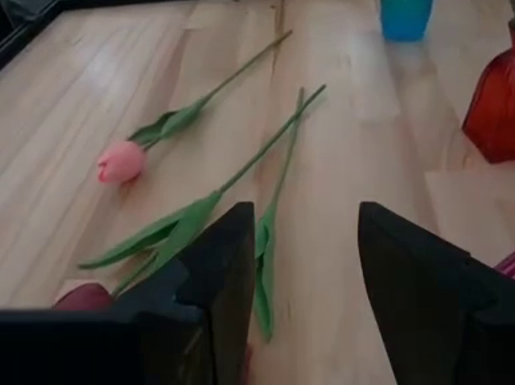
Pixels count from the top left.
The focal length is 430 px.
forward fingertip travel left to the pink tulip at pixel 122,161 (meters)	0.251
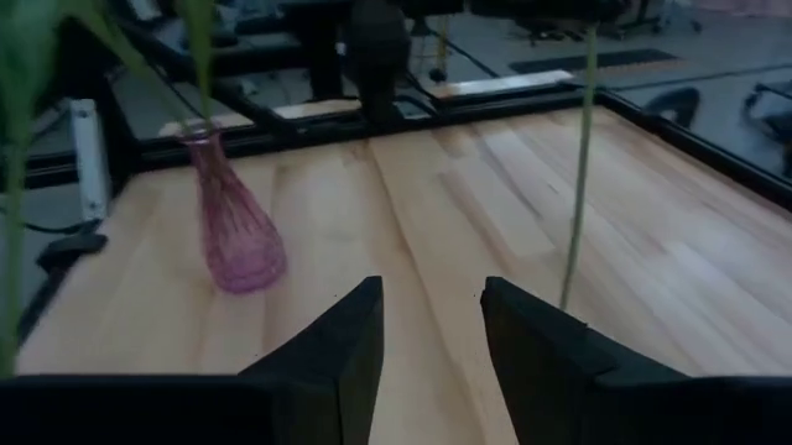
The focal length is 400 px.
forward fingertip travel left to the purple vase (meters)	0.212
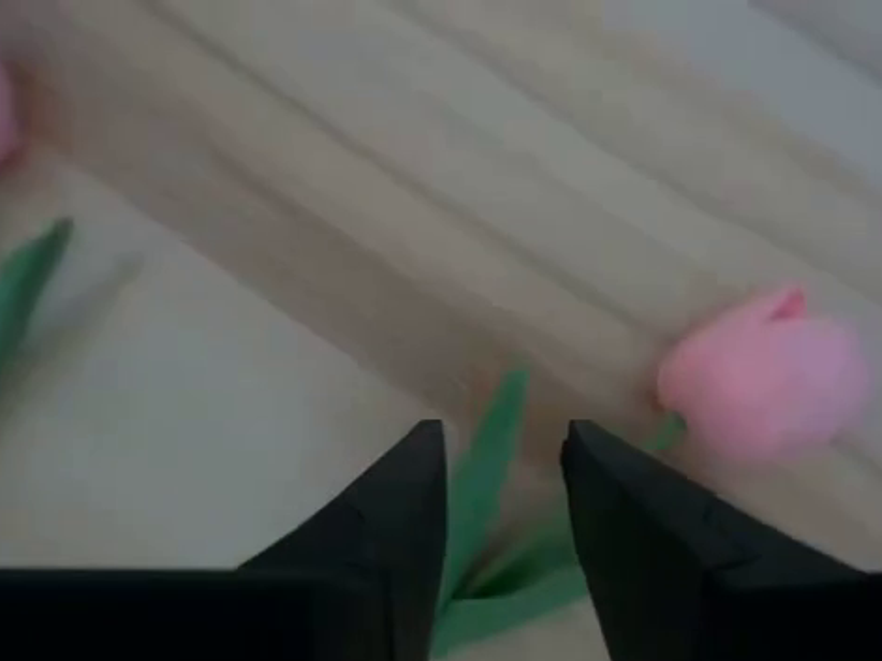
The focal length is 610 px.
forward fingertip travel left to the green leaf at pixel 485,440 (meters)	0.045
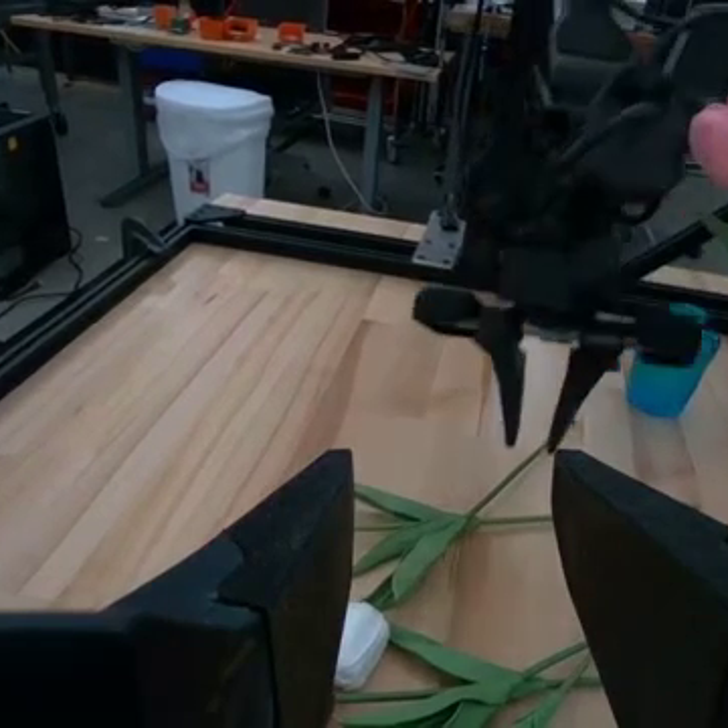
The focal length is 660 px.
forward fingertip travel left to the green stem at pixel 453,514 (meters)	0.311
